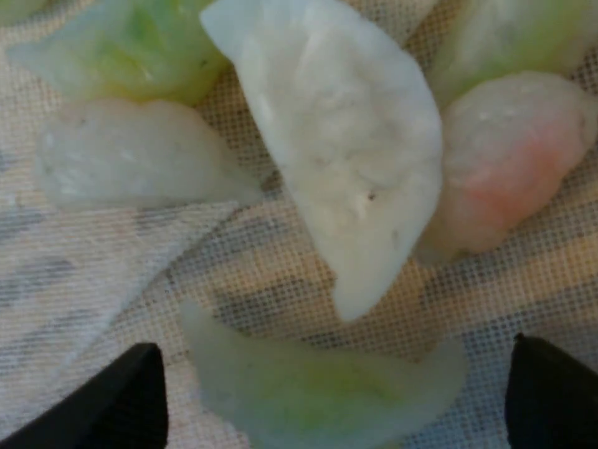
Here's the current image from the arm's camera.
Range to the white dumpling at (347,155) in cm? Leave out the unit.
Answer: 10.5
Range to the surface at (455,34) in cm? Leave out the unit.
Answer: 11.0
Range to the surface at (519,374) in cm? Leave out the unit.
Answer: 10.9
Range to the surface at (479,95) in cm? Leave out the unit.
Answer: 10.4
